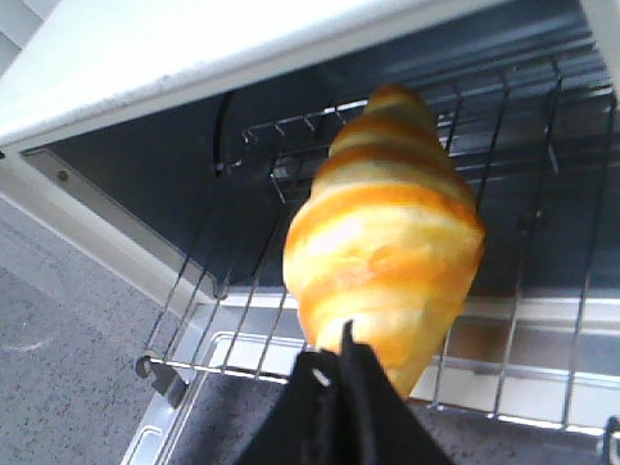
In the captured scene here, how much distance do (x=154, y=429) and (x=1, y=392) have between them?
0.890 feet

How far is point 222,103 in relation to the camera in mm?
392

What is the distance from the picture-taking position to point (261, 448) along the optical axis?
0.081 metres

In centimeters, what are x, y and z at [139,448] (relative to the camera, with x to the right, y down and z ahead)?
(-9.5, 12.1, 36.0)

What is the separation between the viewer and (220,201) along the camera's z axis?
38.7cm

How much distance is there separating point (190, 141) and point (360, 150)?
156 mm

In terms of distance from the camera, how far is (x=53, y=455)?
46.4cm

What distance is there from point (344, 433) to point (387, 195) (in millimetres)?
131

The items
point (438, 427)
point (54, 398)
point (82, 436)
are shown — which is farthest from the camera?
point (54, 398)

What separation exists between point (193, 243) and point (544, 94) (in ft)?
0.691

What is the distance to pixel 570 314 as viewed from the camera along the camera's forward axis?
0.804ft

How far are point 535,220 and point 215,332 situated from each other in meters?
0.189

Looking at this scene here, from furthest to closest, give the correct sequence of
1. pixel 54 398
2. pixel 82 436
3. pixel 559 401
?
1. pixel 54 398
2. pixel 82 436
3. pixel 559 401

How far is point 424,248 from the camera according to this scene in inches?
8.46

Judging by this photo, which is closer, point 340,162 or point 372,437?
point 372,437

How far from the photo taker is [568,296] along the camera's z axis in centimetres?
25.1

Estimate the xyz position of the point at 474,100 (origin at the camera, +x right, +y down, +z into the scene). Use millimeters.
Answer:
(92, -74, 352)

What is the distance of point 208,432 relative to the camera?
38.6cm

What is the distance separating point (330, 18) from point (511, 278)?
0.569 ft

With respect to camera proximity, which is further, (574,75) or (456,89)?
(456,89)

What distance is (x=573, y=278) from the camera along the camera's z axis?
25.9cm

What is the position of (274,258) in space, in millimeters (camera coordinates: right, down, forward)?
(-22, 16, 384)
